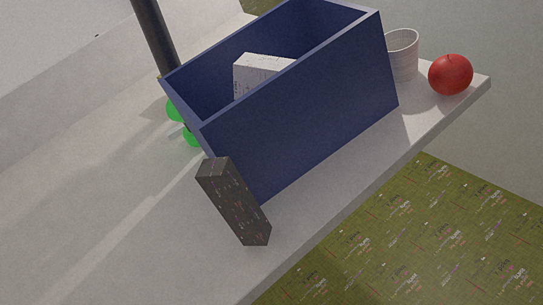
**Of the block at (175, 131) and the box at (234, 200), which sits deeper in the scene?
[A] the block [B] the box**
[A] the block

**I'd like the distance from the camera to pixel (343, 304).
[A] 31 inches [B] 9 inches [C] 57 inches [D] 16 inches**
[C] 57 inches

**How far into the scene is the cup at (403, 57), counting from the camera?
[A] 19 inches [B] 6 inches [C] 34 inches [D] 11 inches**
[C] 34 inches

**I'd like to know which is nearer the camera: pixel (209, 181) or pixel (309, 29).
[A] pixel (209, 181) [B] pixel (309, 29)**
[A] pixel (209, 181)

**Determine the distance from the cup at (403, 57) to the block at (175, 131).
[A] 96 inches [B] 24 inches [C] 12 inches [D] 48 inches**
[B] 24 inches

